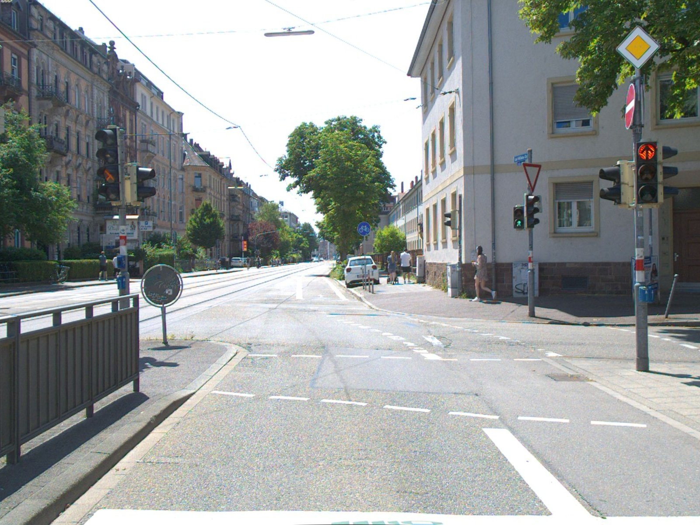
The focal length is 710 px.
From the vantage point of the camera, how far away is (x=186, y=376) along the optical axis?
9.00m

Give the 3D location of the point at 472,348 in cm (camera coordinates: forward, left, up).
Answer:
(1239, -215, -143)

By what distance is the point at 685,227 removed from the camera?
21.5 m

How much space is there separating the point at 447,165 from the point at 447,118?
65.8 inches

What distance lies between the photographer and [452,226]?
76.9ft

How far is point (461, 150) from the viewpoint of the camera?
23.7m

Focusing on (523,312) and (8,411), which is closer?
(8,411)

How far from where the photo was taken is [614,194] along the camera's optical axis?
32.1 feet

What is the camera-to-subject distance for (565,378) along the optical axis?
9.41 metres

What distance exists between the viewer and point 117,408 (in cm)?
660

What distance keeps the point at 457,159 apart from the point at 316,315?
8.61m

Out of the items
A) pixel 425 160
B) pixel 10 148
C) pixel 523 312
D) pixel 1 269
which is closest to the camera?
pixel 523 312

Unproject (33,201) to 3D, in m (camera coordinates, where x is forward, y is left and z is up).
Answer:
(36.55, 16.37, 3.03)

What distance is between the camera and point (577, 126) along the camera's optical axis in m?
22.2

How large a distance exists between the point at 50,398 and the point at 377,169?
59785 mm

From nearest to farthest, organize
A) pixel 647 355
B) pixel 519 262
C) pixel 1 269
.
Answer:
1. pixel 647 355
2. pixel 519 262
3. pixel 1 269

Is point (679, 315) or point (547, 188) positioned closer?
point (679, 315)

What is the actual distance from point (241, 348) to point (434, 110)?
20.8 metres

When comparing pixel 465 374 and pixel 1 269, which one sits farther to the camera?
pixel 1 269

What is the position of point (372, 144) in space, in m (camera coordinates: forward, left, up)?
(62.78, -2.01, 10.02)

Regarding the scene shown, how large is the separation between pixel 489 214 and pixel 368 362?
1366 centimetres

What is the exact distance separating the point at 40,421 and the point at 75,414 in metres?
0.63

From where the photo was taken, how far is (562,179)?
73.0ft
